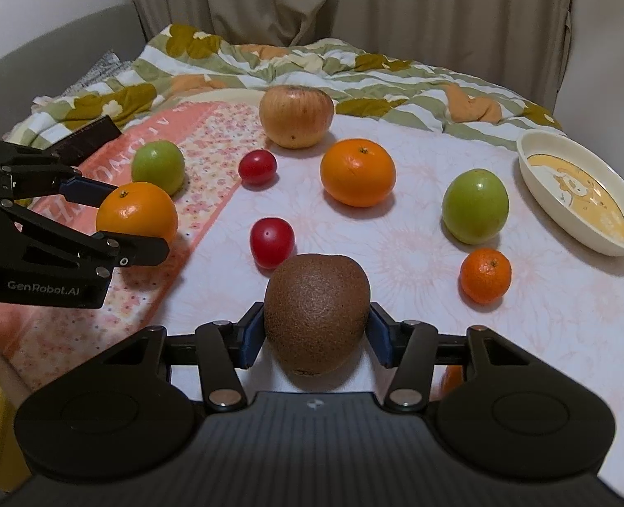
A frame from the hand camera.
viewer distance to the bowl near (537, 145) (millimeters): 283
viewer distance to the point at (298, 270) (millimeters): 128
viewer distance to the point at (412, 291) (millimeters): 189
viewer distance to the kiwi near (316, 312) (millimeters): 117
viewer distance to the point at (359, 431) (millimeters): 49
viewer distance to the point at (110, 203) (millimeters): 159
